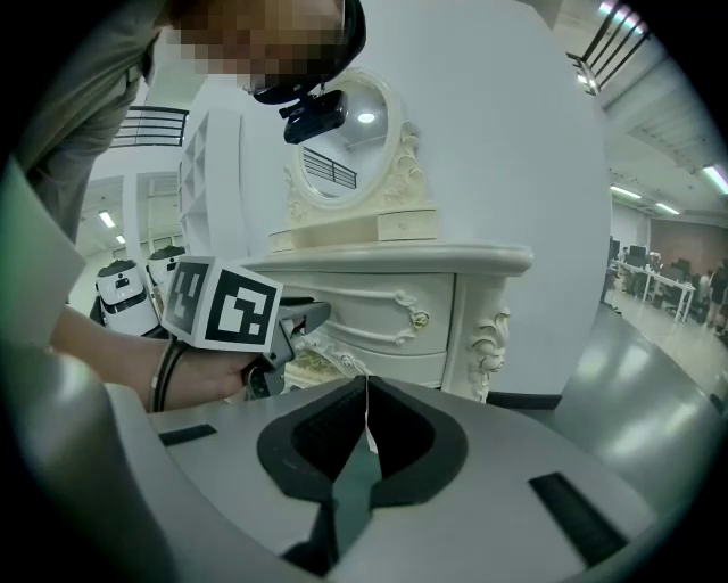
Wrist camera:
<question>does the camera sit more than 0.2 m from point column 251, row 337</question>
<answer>no</answer>
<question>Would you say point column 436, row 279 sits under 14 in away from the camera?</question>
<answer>yes</answer>
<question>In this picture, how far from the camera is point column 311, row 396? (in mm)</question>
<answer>76 mm</answer>
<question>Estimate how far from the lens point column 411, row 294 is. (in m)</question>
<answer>0.21 m</answer>
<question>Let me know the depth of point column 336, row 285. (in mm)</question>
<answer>256 mm</answer>
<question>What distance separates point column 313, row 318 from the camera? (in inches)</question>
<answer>9 in</answer>
